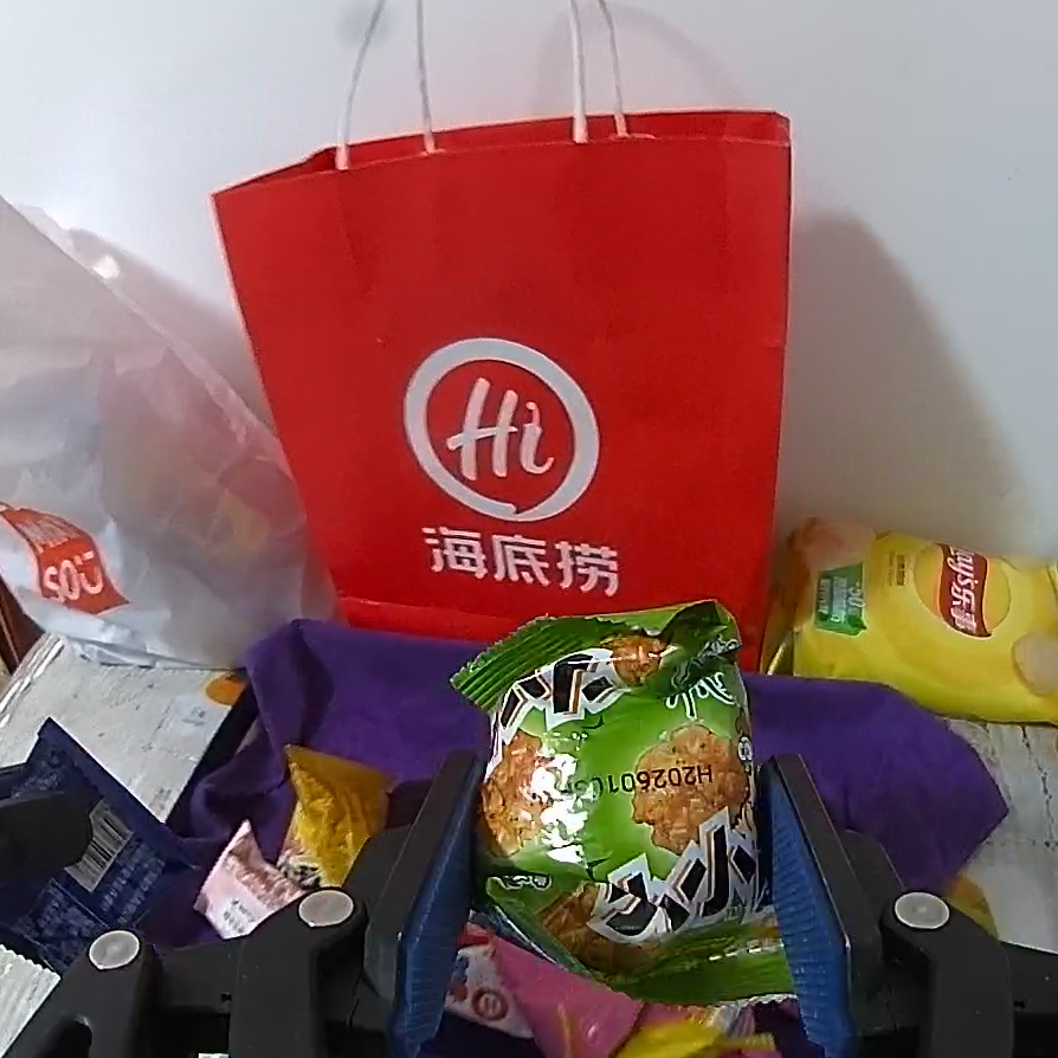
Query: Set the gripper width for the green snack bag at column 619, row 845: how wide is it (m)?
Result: 0.041
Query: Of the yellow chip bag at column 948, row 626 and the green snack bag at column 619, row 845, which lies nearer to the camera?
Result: green snack bag
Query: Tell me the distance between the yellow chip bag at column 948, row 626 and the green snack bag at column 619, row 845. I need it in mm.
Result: 309
